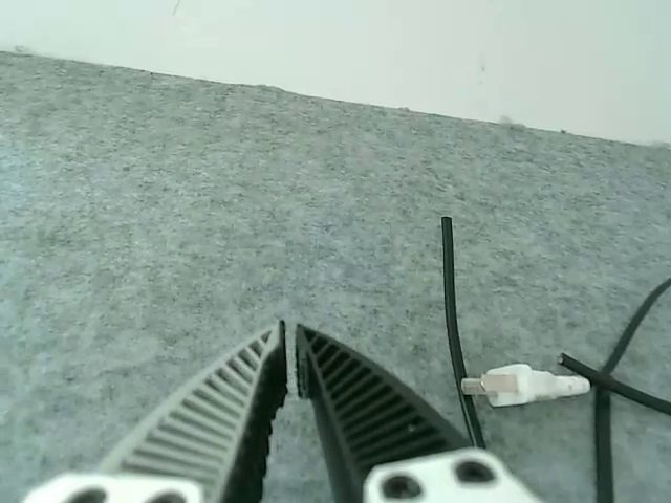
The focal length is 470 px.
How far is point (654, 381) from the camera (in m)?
0.21
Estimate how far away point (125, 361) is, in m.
0.19
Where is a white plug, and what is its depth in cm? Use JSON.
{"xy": [511, 385], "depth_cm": 18.2}
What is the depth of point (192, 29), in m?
0.36
